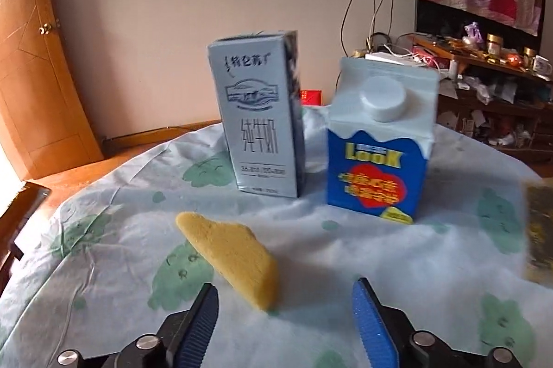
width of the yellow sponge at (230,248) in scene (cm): 3.0
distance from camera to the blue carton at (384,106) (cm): 15.6
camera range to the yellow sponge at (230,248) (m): 0.164
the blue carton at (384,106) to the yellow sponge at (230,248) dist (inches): 4.9
